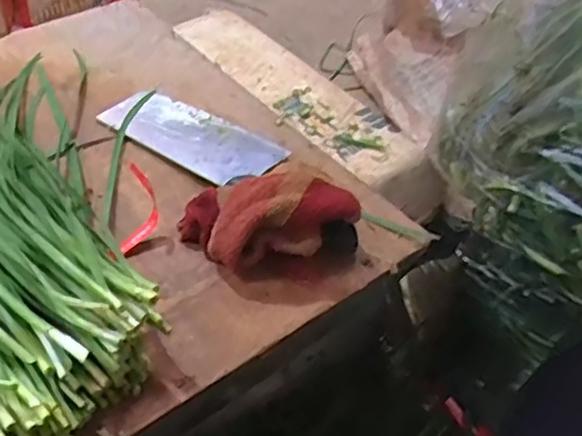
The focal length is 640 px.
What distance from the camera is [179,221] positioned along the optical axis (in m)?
0.526

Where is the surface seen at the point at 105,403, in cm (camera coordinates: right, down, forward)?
(-11.9, 11.9, 40.8)

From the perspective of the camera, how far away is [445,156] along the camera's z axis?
779 millimetres

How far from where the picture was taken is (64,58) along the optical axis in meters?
0.693

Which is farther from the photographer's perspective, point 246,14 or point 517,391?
point 246,14

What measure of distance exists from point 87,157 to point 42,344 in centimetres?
23.9

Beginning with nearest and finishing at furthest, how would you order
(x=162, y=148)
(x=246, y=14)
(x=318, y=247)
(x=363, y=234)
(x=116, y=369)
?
(x=116, y=369) < (x=318, y=247) < (x=363, y=234) < (x=162, y=148) < (x=246, y=14)

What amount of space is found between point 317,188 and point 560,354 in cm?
39.4

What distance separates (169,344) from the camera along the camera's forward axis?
1.465ft

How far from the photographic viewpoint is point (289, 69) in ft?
2.428

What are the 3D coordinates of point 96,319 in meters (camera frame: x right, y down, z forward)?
(-0.118, 0.061, 0.384)

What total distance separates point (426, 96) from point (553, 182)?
746 millimetres

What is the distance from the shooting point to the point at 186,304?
473 mm

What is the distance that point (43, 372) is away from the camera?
1.228 ft

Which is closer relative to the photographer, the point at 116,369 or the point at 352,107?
the point at 116,369

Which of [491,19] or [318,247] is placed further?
[491,19]

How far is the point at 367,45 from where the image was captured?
5.002 ft

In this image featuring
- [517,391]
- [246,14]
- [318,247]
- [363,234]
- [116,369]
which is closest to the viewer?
[116,369]

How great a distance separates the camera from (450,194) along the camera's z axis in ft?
2.259

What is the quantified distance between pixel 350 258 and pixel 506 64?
0.314 m

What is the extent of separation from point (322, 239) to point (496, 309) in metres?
0.328

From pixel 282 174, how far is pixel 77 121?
246 millimetres

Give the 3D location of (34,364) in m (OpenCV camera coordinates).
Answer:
(-0.152, 0.087, 0.375)
